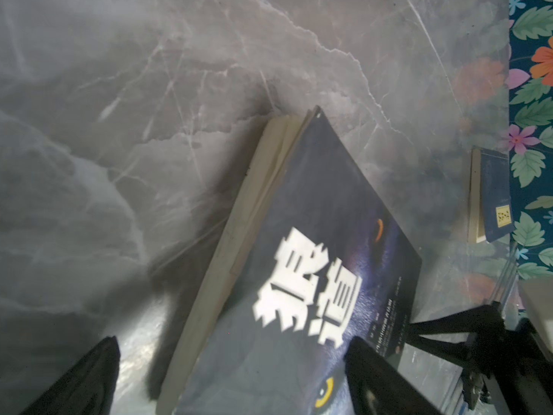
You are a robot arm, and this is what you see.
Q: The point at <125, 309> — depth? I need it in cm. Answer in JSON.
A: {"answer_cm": 9.6}
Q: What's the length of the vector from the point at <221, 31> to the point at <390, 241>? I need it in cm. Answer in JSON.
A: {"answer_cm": 18.1}
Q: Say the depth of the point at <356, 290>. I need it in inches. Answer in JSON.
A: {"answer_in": 7.2}
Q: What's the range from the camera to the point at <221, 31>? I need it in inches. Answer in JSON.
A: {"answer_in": 4.8}
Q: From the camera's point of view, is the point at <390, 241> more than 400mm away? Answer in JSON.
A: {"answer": false}
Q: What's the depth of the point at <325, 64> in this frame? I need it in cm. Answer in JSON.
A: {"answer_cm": 17.8}
